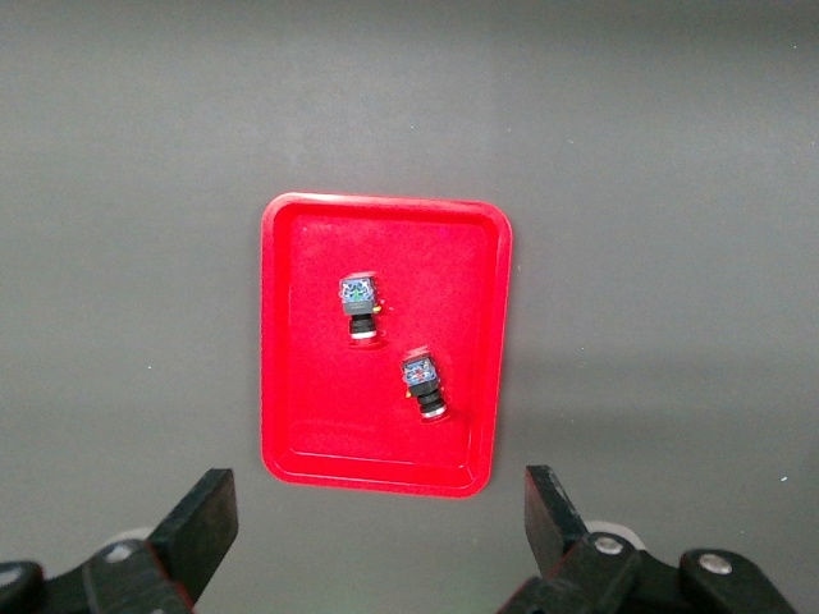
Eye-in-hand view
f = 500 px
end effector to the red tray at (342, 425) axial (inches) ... 16.5
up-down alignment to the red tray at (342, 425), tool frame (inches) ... 4.3 down
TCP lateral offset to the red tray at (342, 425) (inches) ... 3.0 left
